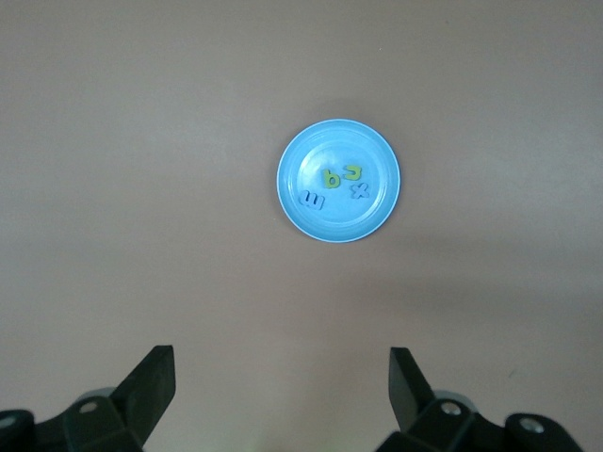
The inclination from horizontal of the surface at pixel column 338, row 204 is 1°.
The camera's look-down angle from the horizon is 82°.
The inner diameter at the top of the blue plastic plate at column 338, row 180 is 7.3 inches.
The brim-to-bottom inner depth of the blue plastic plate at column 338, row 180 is 0.6 inches.
